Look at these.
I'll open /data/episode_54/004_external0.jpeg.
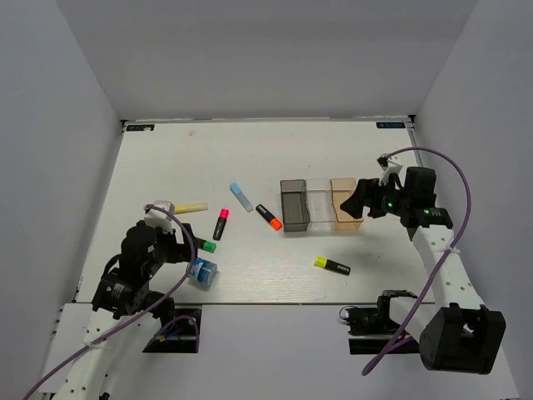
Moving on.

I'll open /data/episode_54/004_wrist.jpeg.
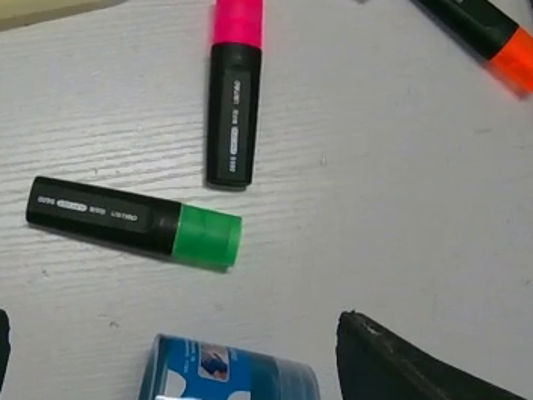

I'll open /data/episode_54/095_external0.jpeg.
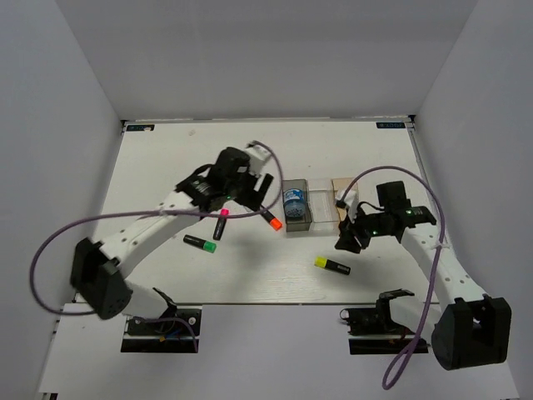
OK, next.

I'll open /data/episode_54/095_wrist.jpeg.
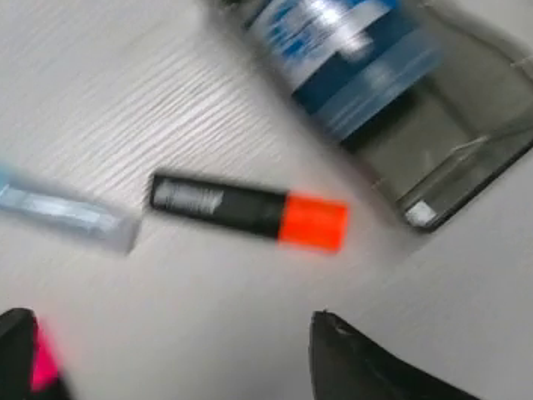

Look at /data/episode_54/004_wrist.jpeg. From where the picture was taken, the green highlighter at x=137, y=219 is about 11 inches away.
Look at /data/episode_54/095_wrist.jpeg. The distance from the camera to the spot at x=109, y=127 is 13 inches.
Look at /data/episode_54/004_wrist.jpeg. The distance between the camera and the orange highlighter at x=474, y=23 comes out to 14 inches.
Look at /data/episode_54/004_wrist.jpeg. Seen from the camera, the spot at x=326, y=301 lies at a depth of 12 inches.
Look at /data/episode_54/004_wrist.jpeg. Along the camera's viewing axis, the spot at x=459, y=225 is 14 inches out.
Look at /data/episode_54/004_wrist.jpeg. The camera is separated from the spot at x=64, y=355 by 11 inches.
